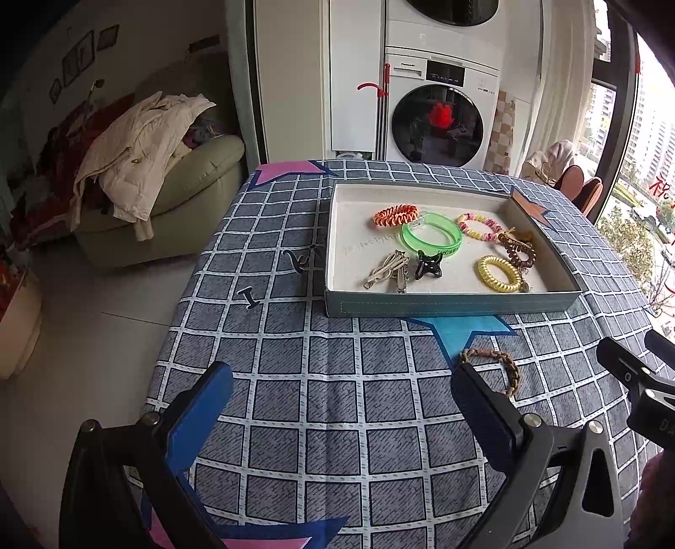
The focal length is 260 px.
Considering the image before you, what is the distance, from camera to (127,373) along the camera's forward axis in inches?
28.64

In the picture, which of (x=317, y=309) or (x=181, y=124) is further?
(x=181, y=124)

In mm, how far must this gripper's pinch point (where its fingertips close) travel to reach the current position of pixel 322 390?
71

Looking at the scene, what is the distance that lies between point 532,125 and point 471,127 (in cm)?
52.7

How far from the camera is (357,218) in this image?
1.100ft

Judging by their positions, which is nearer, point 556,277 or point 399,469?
point 399,469

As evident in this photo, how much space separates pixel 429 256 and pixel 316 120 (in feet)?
3.040

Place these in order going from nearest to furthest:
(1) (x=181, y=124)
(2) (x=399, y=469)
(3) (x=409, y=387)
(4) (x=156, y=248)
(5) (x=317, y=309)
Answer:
1. (2) (x=399, y=469)
2. (3) (x=409, y=387)
3. (5) (x=317, y=309)
4. (1) (x=181, y=124)
5. (4) (x=156, y=248)

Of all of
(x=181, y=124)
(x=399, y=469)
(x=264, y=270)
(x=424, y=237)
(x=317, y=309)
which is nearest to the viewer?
(x=399, y=469)

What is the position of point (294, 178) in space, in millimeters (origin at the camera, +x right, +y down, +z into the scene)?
(-83, -202, 442)

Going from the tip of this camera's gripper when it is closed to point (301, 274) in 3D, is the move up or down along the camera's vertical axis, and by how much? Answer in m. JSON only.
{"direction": "up", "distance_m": 0.050}

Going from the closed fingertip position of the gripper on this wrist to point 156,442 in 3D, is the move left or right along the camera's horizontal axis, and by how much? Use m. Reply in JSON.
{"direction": "left", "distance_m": 0.054}

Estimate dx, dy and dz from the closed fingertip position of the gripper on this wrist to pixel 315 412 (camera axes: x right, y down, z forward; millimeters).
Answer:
(-18, 55, 44)

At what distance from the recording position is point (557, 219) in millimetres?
373

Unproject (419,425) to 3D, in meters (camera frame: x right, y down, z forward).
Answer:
(0.058, 0.100, 0.165)

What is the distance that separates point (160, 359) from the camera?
0.646 ft

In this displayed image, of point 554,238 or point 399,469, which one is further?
point 554,238

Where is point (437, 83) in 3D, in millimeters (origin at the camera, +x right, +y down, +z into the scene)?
(468, -988, 899)

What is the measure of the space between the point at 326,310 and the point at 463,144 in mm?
1349

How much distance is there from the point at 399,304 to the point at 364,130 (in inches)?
50.38

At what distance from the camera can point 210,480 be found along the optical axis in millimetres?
135

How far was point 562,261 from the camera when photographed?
0.777ft

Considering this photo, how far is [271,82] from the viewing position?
767 mm

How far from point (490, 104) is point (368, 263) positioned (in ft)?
4.435

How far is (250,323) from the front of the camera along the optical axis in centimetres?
23.1

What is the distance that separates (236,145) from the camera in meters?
0.919

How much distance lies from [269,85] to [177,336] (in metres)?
1.029
